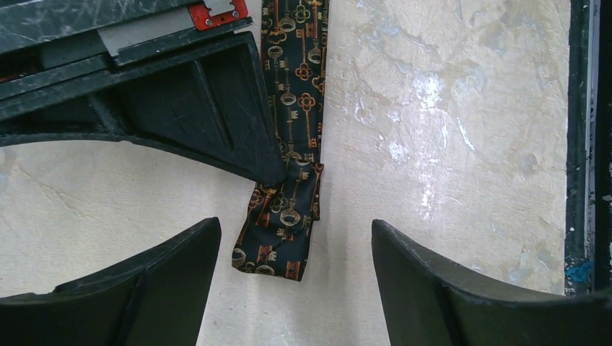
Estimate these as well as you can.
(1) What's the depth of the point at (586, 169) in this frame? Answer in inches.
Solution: 7.4 inches
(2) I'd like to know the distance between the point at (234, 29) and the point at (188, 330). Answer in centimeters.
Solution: 10.8 centimeters
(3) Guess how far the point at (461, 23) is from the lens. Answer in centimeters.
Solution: 19.9 centimeters
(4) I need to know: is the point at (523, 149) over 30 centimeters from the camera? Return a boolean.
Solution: false
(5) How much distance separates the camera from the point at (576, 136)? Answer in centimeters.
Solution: 19.0 centimeters
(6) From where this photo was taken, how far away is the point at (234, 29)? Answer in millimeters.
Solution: 110 millimeters
